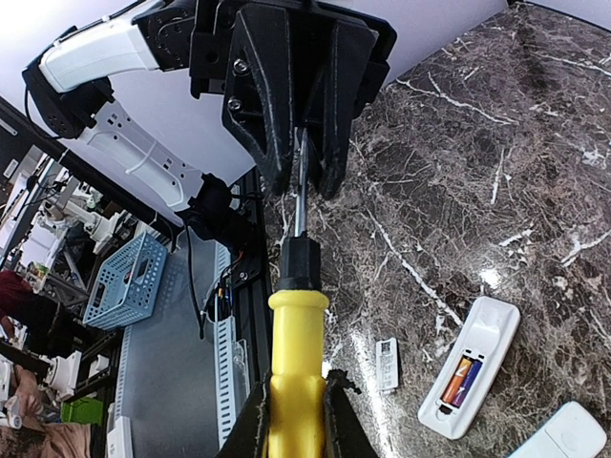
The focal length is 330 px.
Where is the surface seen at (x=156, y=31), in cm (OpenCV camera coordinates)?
(-11.0, -15.6, 20.8)

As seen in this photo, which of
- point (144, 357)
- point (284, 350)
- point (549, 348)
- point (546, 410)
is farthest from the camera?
point (144, 357)

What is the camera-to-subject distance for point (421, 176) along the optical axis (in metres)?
0.416

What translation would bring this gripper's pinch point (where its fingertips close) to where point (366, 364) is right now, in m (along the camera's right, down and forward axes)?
(0.075, 0.094, 0.234)

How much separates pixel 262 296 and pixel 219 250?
0.186 metres

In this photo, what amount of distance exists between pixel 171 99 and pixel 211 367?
51.5cm

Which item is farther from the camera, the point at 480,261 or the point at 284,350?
the point at 480,261

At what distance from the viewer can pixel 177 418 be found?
1.500 ft

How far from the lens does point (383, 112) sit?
0.547 metres

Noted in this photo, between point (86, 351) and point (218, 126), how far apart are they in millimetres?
768

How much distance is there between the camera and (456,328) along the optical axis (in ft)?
0.939

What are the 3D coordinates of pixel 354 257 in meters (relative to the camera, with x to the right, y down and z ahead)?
(0.076, 0.036, 0.420)

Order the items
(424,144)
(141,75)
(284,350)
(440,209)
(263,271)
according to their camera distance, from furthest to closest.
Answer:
(141,75)
(263,271)
(424,144)
(440,209)
(284,350)

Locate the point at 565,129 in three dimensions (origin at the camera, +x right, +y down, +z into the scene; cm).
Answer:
(33.3, -12.4, 29.6)

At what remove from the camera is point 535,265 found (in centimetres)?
26.2

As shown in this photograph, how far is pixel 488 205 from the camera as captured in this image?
32.9 centimetres

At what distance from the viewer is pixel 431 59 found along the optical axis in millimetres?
541

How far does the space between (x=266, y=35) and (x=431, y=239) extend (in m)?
0.312

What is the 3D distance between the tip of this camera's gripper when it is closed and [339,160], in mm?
77

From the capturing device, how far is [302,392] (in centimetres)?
8.2

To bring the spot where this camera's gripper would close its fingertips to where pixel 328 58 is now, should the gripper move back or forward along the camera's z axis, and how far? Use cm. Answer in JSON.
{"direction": "forward", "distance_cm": 2.4}

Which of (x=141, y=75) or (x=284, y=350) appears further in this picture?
(x=141, y=75)

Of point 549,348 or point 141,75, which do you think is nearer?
point 549,348

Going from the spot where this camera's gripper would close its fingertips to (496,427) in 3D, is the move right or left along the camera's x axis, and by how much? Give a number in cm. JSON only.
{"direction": "right", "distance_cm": 17.3}

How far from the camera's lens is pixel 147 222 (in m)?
0.766

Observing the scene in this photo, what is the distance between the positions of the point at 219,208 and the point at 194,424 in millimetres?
344

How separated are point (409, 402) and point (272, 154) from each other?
28.1cm
